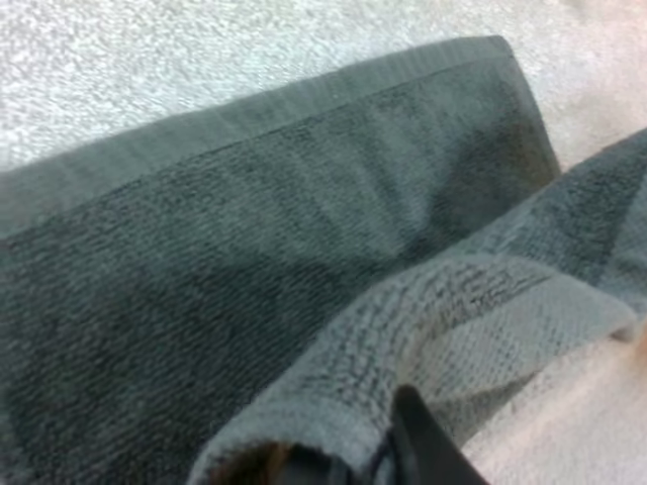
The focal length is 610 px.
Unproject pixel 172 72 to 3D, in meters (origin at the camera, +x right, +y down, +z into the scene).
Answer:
(-0.047, -0.051, 0.174)

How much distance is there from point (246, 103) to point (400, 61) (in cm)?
8.2

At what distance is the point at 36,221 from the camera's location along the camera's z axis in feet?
0.494

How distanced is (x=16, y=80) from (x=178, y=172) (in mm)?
46

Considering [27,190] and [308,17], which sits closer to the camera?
[27,190]

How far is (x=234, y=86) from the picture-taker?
18.9cm

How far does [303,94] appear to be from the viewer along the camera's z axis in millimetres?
211

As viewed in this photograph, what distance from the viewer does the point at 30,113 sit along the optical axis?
0.149m

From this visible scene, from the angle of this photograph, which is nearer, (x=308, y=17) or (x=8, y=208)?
(x=8, y=208)

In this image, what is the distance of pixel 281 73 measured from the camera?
0.204 m

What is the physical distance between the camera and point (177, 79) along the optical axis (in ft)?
0.575

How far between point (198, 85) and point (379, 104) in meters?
0.081

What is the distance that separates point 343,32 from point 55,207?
4.76 inches

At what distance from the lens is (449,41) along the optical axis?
0.273 metres

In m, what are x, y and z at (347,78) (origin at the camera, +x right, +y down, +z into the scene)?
(0.003, -0.064, 0.226)

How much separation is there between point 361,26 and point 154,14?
8.4cm

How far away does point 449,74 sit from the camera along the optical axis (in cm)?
27.0

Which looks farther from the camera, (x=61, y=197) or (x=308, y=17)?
(x=308, y=17)

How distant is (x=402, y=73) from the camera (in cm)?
24.8

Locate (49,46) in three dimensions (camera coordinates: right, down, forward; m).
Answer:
(-0.072, -0.051, 0.154)

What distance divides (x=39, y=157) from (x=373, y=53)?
5.21 inches
